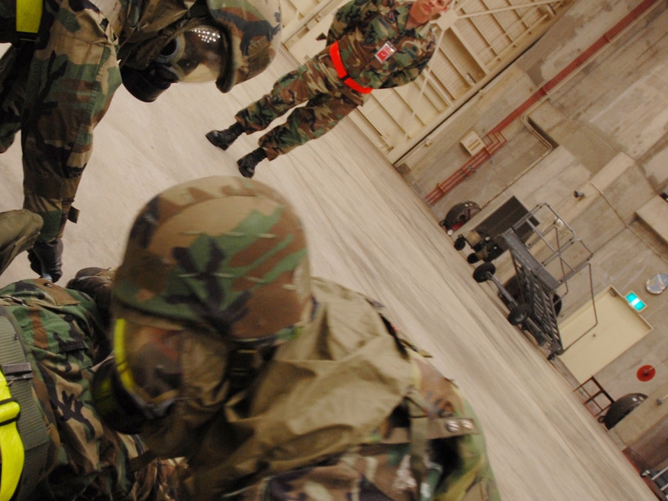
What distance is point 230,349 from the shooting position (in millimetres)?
1295

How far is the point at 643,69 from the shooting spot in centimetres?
1154

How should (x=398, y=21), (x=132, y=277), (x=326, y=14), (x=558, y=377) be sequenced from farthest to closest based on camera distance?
(x=326, y=14) → (x=558, y=377) → (x=398, y=21) → (x=132, y=277)

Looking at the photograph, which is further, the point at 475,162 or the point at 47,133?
the point at 475,162

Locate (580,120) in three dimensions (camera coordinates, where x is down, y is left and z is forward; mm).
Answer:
(-1849, -3407, 11568)

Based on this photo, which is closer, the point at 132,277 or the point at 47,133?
the point at 132,277

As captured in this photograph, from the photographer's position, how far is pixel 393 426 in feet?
4.33

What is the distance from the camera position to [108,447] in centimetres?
168

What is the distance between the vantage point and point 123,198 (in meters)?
3.19

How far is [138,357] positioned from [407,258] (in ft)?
17.4

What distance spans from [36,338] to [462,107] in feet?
37.4

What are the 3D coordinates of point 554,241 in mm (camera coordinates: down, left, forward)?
(-113, -2857, 10750)

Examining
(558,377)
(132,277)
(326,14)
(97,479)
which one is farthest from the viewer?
(326,14)

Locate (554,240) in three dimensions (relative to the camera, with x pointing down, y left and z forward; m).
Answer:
(-0.12, -2.86, 10.78)

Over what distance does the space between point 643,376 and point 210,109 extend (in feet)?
22.4

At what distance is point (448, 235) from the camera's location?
33.0ft

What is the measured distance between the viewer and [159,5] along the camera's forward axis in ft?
7.22

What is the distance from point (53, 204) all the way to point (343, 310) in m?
1.10

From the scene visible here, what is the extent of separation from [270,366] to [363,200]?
5893mm

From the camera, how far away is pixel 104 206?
304 cm

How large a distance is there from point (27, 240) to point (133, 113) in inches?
86.1

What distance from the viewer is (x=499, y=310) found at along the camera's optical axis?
8.07 metres

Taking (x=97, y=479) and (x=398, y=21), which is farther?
(x=398, y=21)
